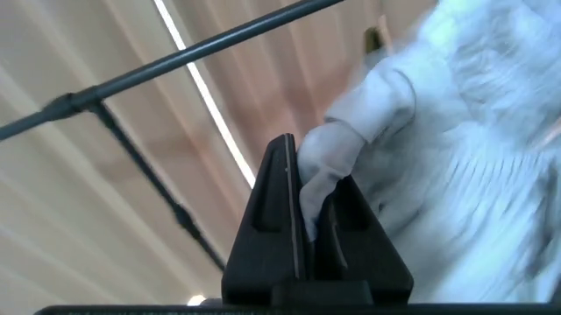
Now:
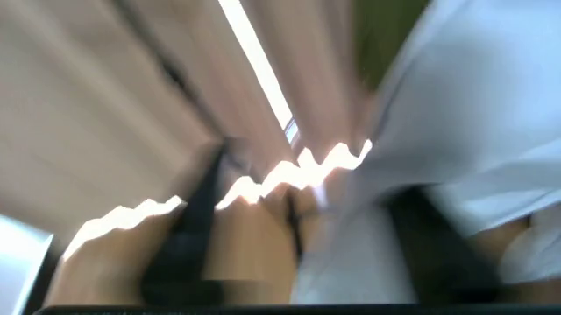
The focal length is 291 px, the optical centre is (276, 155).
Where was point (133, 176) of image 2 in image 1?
[128, 277]
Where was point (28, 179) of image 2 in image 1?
[23, 280]
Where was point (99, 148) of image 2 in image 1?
[101, 251]
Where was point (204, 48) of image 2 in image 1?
[209, 169]
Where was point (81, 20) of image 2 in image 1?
[110, 150]
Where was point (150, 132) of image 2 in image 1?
[152, 237]
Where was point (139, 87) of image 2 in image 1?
[149, 199]
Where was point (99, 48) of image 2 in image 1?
[120, 170]
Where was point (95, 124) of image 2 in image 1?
[103, 230]
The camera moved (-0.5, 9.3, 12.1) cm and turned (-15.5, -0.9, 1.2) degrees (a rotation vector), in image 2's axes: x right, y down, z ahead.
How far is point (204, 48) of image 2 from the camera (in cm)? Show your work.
In image 1: (209, 169)
Lens distortion: small
Corrected for the turn = (209, 169) rotated by (15.5, 0.9, -1.2) degrees = (212, 91)
Shift in y = 91 - 48 = 43 px
Pixels from centre = 91 - 155 = -64 px
Depth = (focal length × move down - pixels from centre × move ahead) / shift = (291 × 9.3 - (-64) × 12.1) / 43 = (2706.3 - (-774.4)) / 43 = 3480.7 / 43 = 80.9 cm
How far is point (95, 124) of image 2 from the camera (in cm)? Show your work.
In image 1: (103, 230)
Lens distortion: small
Corrected for the turn = (103, 230) rotated by (15.5, 0.9, -1.2) degrees = (115, 153)
Shift in y = 153 - 124 = 29 px
Pixels from centre = 153 - 155 = -2 px
Depth = (focal length × move down - pixels from centre × move ahead) / shift = (291 × 9.3 - (-2) × 12.1) / 29 = (2706.3 - (-24.2)) / 29 = 2730.5 / 29 = 94.2 cm
